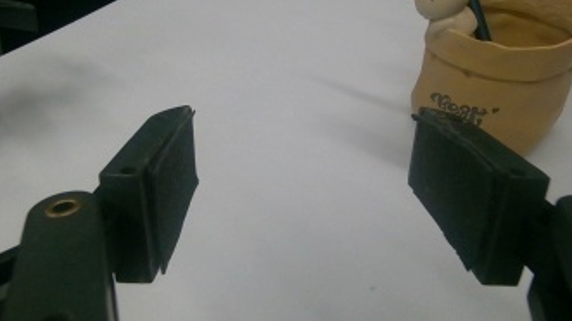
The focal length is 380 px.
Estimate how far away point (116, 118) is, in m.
0.338
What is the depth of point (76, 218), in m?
0.064
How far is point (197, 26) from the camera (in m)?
0.455
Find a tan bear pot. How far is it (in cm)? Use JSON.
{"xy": [498, 80], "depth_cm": 18.9}
